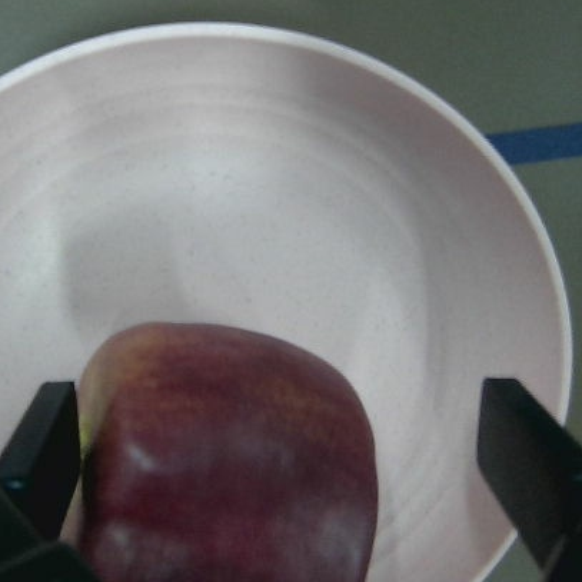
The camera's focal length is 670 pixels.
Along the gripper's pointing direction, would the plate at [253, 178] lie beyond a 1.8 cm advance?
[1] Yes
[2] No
[1]
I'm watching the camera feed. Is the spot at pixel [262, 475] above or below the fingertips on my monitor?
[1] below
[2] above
[1]
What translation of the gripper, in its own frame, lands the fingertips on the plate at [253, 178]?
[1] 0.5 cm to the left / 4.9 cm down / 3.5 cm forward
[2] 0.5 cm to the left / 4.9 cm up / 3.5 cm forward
[2]
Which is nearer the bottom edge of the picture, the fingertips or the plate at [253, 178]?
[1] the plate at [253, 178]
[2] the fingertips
[2]
